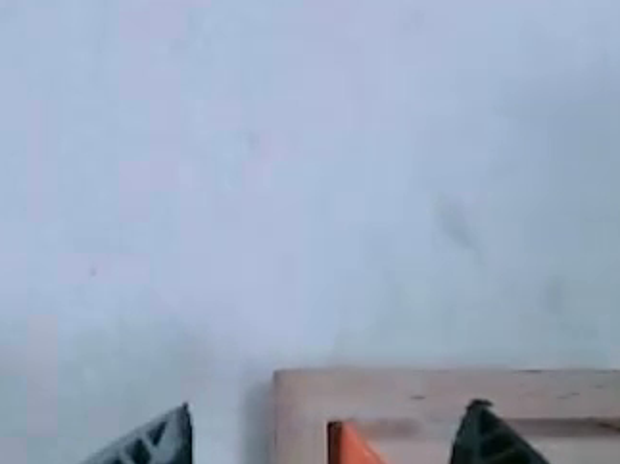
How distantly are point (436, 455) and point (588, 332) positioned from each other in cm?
4.2

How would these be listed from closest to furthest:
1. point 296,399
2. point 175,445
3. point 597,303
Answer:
point 175,445
point 296,399
point 597,303

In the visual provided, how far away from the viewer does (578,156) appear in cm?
19.6

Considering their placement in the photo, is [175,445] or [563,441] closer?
[175,445]

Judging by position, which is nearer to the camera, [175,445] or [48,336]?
[175,445]

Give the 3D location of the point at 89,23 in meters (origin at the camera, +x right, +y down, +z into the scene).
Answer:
(-0.049, -0.046, 0.191)

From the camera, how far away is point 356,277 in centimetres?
18.0

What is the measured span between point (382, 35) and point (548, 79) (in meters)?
0.038

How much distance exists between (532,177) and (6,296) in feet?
0.373

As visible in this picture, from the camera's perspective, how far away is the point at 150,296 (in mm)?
173

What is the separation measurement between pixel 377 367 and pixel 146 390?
1.82 inches

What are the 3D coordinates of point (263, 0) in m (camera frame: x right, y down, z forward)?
(-0.011, -0.052, 0.199)

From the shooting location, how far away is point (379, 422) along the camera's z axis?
0.544 ft

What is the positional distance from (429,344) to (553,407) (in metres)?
0.026

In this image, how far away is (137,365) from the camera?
0.168 meters

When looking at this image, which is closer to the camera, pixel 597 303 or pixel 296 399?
pixel 296 399

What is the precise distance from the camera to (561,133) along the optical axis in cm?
19.7

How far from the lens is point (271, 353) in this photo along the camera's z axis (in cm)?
17.2

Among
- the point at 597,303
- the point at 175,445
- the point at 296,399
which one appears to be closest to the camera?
the point at 175,445

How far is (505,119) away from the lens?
0.197 metres

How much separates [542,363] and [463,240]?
0.098 ft

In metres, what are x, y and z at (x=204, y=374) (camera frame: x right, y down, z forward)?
(-0.021, 0.028, 0.169)

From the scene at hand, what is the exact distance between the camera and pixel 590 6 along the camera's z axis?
0.685 feet
